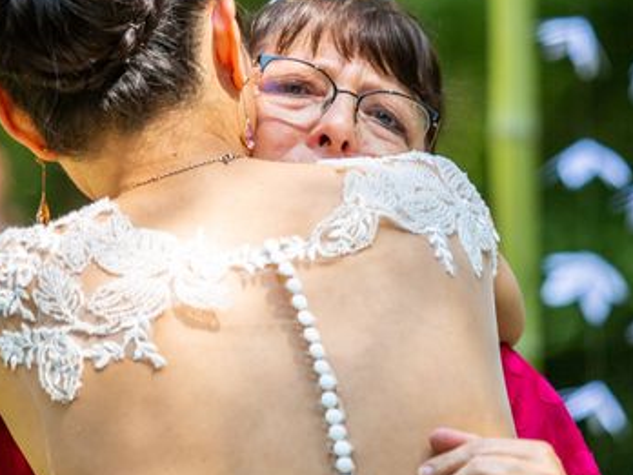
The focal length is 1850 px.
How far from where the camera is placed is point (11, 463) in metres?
2.66

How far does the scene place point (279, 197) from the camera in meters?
2.42

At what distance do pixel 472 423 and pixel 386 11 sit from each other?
1.04 m

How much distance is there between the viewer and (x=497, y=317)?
9.07ft

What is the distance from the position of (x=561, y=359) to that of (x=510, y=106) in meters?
7.62

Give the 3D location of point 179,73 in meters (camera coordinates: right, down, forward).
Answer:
(-0.18, -0.21, 2.42)

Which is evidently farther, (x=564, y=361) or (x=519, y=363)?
(x=564, y=361)

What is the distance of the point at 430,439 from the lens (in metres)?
2.36

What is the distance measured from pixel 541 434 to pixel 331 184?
2.20 ft

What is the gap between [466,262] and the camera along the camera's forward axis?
249cm

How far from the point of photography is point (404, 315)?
2394 millimetres

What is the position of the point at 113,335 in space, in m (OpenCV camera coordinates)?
(-0.26, 0.12, 2.33)

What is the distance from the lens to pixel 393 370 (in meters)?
2.37

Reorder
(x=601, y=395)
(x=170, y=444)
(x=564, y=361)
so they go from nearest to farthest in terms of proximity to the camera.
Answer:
(x=170, y=444)
(x=601, y=395)
(x=564, y=361)

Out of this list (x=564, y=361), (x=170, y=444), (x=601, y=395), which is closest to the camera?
(x=170, y=444)

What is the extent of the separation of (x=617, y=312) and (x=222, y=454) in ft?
31.1

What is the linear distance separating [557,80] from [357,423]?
9.73m

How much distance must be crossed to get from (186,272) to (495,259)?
0.48 meters

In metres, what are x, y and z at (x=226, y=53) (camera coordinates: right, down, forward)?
(-0.12, -0.25, 2.48)

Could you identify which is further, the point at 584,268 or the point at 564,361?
the point at 564,361

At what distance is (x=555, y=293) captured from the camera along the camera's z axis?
461 centimetres

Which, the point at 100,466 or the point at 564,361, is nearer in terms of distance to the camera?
the point at 100,466

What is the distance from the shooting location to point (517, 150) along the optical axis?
4.64 metres
